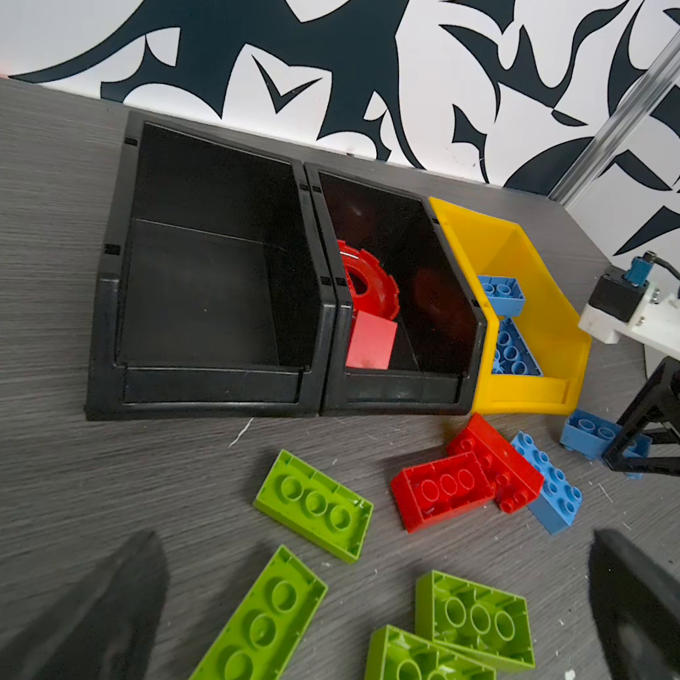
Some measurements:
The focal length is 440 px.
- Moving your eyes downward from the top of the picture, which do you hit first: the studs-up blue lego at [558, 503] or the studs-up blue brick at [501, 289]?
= the studs-up blue brick
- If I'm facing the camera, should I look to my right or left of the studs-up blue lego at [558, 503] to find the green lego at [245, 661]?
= right
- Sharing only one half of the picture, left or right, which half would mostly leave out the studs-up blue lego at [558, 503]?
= left
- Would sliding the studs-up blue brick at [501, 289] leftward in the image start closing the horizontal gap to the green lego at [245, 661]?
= yes
